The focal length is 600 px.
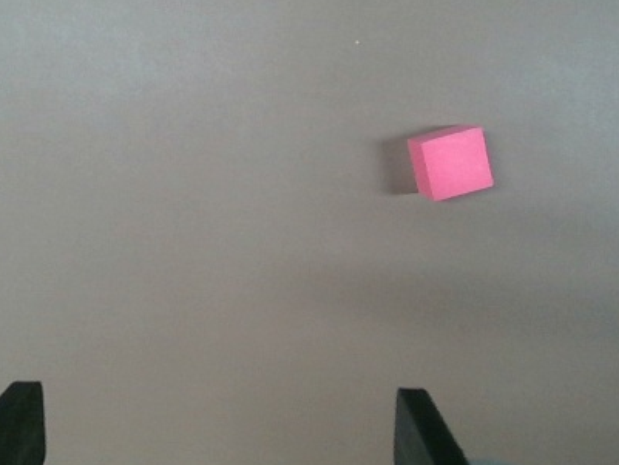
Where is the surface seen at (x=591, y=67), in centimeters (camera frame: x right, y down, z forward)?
(29.0, -17.1, 63.0)

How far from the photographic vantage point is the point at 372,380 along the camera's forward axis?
688 mm

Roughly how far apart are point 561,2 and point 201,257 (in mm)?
457

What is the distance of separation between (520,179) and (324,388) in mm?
312

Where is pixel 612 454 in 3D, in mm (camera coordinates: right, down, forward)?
(340, 250, 720)

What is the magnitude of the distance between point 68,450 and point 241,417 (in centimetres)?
20.7

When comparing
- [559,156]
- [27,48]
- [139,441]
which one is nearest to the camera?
[27,48]

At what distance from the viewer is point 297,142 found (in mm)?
630

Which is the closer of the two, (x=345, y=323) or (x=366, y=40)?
(x=366, y=40)

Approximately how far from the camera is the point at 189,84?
61.1 centimetres

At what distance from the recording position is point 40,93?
0.604m

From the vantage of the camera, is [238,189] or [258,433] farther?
[258,433]

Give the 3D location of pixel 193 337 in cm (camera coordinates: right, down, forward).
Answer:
(-13.0, 11.7, 66.8)

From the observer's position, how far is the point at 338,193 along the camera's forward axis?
0.643 m

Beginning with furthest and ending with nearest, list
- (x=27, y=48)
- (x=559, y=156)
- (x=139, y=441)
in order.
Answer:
(x=139, y=441) → (x=559, y=156) → (x=27, y=48)

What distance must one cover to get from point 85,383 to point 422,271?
399 millimetres

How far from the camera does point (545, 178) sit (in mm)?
651

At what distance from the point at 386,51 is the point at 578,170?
23.9 centimetres

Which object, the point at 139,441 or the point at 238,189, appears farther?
the point at 139,441

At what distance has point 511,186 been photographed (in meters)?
0.651

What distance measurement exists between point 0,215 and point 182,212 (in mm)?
202

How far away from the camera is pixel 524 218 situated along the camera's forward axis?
65.9 cm

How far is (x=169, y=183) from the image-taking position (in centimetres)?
63.1
